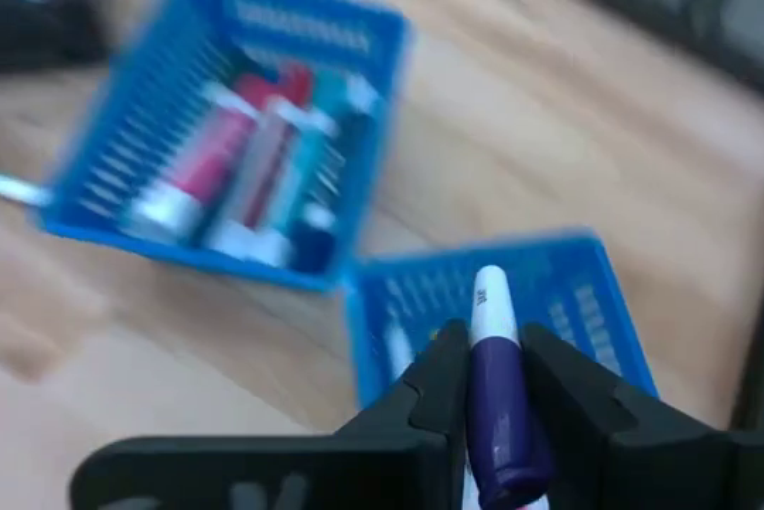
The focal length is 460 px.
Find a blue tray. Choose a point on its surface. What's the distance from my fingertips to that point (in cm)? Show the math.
Where the fingertips would meet: at (495, 337), depth ≈ 10.9 cm
Blue tray: at (327, 33), depth ≈ 24.5 cm
Ahead = object depth - fingertip depth = 24.5 - 10.9 = 13.6 cm
Right of the fingertips ≈ -7.7 cm
Down from the fingertips ≈ -13.9 cm
Straight-line distance = √(ahead² + right² + down²) = √(13.6² + (-7.7)² + (-13.9)²) = 20.9 cm
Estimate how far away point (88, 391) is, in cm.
19.9
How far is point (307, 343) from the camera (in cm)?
22.3
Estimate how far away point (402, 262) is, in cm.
18.5
